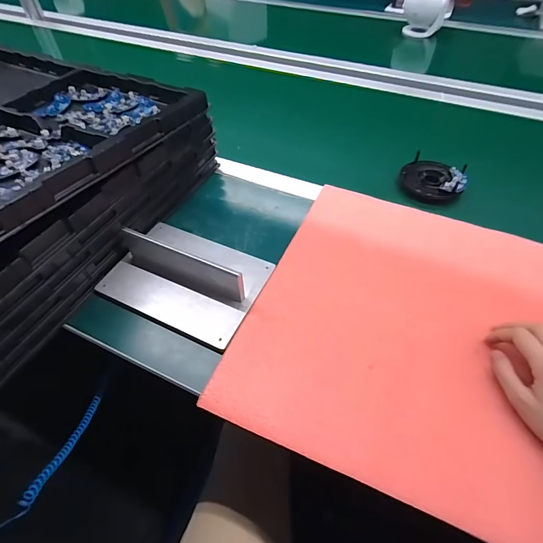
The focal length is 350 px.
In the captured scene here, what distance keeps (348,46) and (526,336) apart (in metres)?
1.28

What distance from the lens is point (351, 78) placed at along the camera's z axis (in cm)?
101.0

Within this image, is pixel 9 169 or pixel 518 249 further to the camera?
pixel 518 249

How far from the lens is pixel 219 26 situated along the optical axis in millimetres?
1454

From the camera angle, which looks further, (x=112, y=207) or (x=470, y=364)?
(x=112, y=207)

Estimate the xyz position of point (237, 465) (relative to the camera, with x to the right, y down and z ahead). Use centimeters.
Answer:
(-5.1, 29.4, 53.4)

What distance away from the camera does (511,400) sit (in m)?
0.35

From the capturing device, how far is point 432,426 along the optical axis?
13.75 inches

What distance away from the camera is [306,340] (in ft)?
1.36

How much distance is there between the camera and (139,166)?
477 mm

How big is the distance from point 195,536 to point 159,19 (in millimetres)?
2145

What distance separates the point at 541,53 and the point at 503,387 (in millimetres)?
1346

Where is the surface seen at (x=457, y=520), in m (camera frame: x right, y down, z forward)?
(0.161, 0.215, 0.304)

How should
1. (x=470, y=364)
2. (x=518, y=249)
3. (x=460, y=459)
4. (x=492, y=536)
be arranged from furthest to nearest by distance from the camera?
(x=518, y=249), (x=470, y=364), (x=460, y=459), (x=492, y=536)

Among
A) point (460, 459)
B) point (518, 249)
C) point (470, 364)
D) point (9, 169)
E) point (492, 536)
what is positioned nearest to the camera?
point (492, 536)

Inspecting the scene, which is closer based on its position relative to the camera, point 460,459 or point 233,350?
point 460,459

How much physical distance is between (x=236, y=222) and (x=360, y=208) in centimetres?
19.5

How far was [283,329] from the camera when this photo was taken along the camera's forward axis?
423 millimetres

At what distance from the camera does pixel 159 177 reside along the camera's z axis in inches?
20.32

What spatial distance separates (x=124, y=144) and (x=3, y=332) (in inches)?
10.13

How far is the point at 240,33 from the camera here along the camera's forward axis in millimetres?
1485

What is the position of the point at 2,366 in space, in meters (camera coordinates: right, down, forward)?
(-0.299, 0.105, 0.392)

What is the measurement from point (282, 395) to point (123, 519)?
467mm
